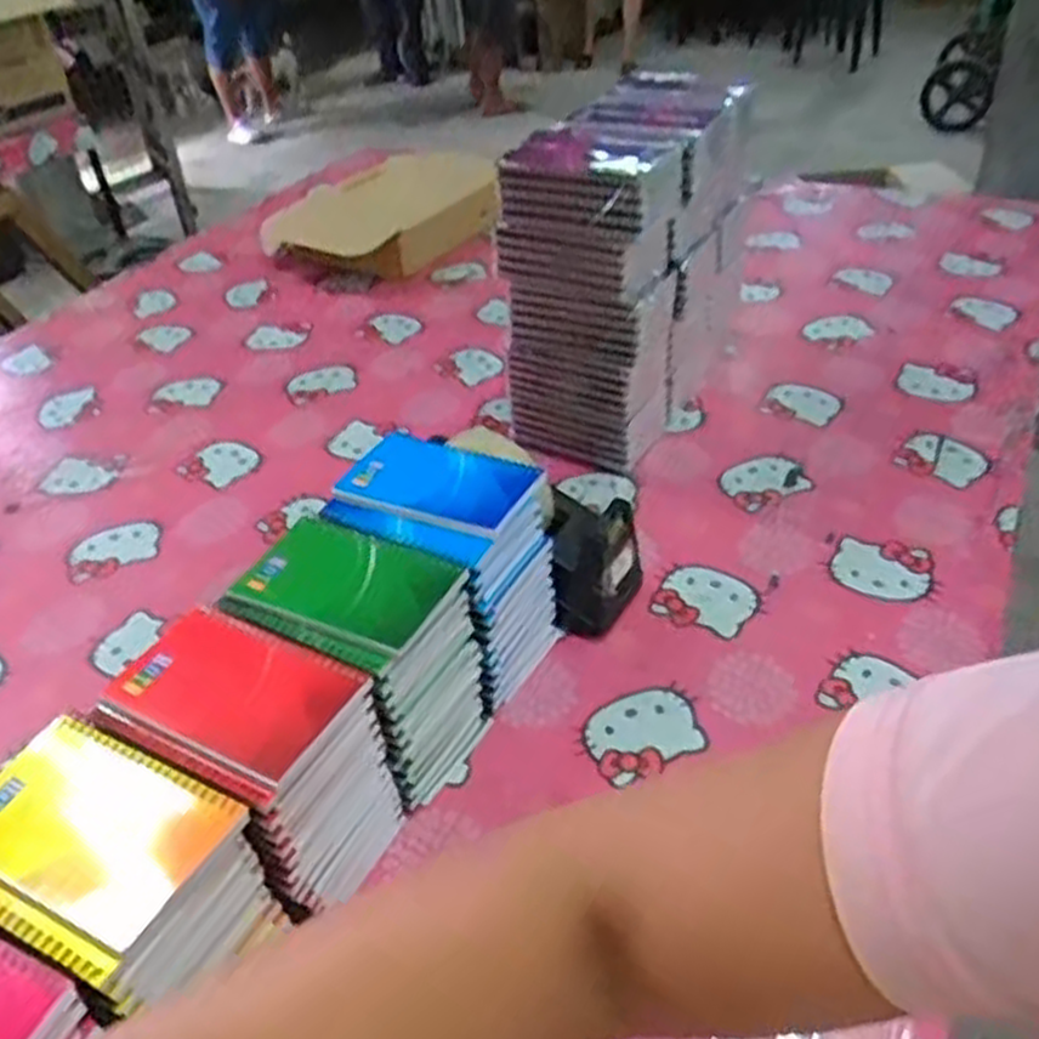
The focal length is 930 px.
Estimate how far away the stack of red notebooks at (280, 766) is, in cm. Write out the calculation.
Opposite edges: (162, 633), (384, 853)
Actual size ≈ 18.9 cm
Apparent size = sqrt((384 - 162)^2 + (853 - 633)^2) = 313 px
Depth = focal length * actual size / apparent size = 930 * 18.9 / 313 = 56.2 cm
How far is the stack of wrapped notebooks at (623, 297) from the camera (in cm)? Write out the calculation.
Opposite edges: (641, 70), (618, 473)
Actual size ≈ 39.2 cm
Apparent size = sqrt((641 - 618)^2 + (473 - 70)^2) = 404 px
Depth = focal length * actual size / apparent size = 930 * 39.2 / 404 = 90.2 cm
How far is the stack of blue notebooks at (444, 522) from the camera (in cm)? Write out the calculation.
Opposite edges: (382, 438), (554, 644)
Actual size ≈ 20.0 cm
Apparent size = sqrt((554 - 382)^2 + (644 - 438)^2) = 268 px
Depth = focal length * actual size / apparent size = 930 * 20.0 / 268 = 69.4 cm
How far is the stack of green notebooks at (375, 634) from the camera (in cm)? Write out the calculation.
Opposite edges: (263, 553), (466, 776)
Actual size ≈ 20.2 cm
Apparent size = sqrt((466 - 263)^2 + (776 - 553)^2) = 302 px
Depth = focal length * actual size / apparent size = 930 * 20.2 / 302 = 62.2 cm
